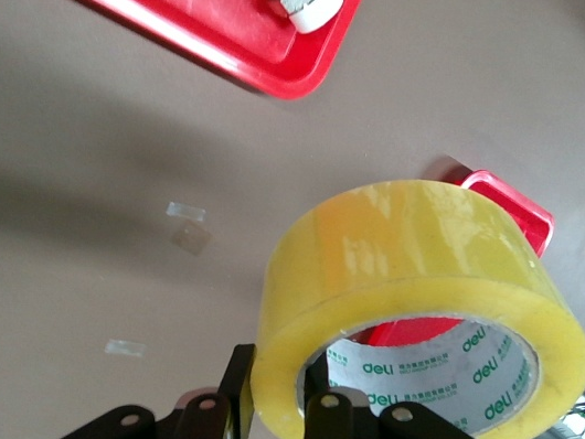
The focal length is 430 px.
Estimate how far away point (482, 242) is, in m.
0.125
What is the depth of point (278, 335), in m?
0.126
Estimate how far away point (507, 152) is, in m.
0.556
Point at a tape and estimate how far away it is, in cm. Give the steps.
Pixel: (397, 249)
Edge pixels: (260, 311), (574, 319)
Apparent size = √((574 - 260)² + (319 - 311)²) = 314 px
Physical size ≈ 9.4 cm
Depth = focal length · physical size / apparent size = 430 · 9.4 / 314 = 12.9 cm
